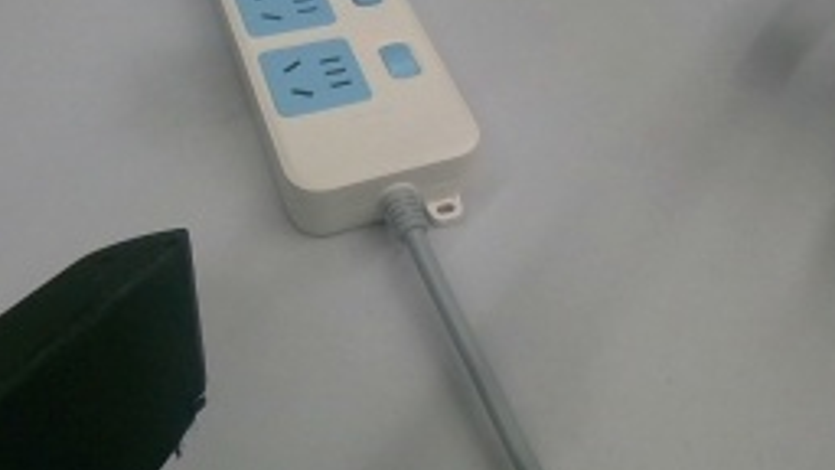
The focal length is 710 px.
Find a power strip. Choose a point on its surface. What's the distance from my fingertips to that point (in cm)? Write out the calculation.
Where the fingertips would meet: at (539, 253), depth ≈ 11.4 cm
Power strip: at (366, 122), depth ≈ 24.9 cm
Forward = object depth − fingertip depth = 24.9 − 11.4 = 13.5 cm
Right of the fingertips ≈ -4.9 cm
Down from the fingertips ≈ -3.7 cm
Total distance = √(forward² + right² + down²) = √(13.5² + (-4.9)² + (-3.7)²) = 14.8 cm
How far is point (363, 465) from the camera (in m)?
0.21
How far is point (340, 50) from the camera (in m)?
0.27
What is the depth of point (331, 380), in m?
0.23
